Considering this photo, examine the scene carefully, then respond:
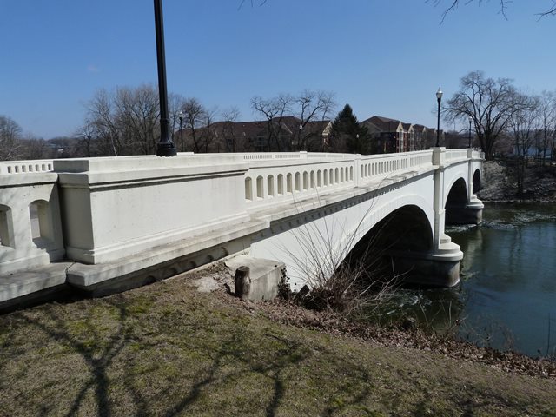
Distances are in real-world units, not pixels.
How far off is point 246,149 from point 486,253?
4714 centimetres

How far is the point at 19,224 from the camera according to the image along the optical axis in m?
4.07

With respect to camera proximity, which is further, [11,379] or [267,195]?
[267,195]

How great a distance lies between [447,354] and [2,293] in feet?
15.2

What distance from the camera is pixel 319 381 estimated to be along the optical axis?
353cm

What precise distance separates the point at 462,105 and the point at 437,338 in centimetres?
7424

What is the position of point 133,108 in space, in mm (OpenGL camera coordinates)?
(-18896, 13108, -58906)

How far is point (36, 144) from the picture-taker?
75562mm

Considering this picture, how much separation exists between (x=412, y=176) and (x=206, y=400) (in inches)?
554

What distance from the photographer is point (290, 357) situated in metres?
3.87

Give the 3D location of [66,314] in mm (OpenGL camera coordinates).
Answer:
(-1852, -924, -3947)

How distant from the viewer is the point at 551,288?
65.3 ft

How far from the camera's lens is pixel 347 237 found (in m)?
10.5

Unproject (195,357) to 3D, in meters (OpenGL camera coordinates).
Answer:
(-0.65, -1.18, -3.56)

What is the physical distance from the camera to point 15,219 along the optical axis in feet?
13.2

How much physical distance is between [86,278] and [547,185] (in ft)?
198

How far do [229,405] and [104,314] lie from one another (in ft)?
5.40

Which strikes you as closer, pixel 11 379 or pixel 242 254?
pixel 11 379

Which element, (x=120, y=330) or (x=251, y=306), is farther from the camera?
(x=251, y=306)

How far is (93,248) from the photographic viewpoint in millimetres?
4227

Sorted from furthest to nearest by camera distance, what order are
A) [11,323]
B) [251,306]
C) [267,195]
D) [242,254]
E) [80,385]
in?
[267,195]
[242,254]
[251,306]
[11,323]
[80,385]

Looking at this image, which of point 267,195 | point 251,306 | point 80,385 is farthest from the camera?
point 267,195

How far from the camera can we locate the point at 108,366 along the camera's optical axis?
10.6ft
